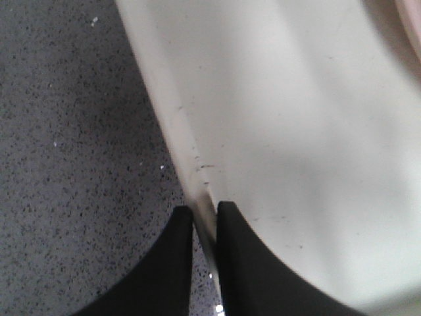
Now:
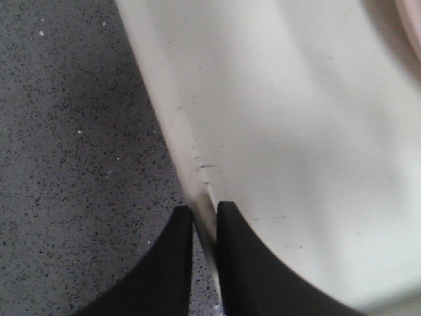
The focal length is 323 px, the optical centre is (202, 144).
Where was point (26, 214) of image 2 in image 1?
[14, 59]
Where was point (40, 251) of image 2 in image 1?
[26, 94]
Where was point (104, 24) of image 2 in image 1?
out of view
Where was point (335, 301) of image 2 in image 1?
on the gripper
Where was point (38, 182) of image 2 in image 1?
[27, 30]
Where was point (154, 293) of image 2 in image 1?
on the gripper
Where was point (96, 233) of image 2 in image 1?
[80, 77]
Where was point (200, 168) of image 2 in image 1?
moved
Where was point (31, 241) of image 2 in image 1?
[18, 85]
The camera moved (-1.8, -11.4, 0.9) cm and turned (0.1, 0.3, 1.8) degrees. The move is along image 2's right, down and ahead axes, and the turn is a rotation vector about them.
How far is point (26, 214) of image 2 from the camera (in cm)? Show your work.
Match in image 1: (14, 59)
Lens distortion: small
Without the rotation = (14, 59) rotated by (-0.1, -0.3, -1.8) degrees = (9, 65)
Disparity in y = 65 - 214 = -149 px
Pixels from centre = 65 - 144 = -79 px
Depth = (focal length * move down - pixels from centre * move ahead) / disparity = (323 * (-11.4) - (-79) * 0.9) / (-149) = (-3682.2 - (-71.1)) / (-149) = -3611.1 / (-149) = 24.2 cm
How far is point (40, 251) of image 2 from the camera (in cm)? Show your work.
Match in image 1: (26, 94)
Lens distortion: small
Without the rotation = (26, 94) rotated by (-0.1, -0.3, -1.8) degrees = (22, 100)
Disparity in y = 100 - 251 = -151 px
Pixels from centre = 100 - 144 = -44 px
Depth = (focal length * move down - pixels from centre * move ahead) / disparity = (323 * (-11.4) - (-44) * 0.9) / (-151) = (-3682.2 - (-39.6)) / (-151) = -3642.6 / (-151) = 24.1 cm
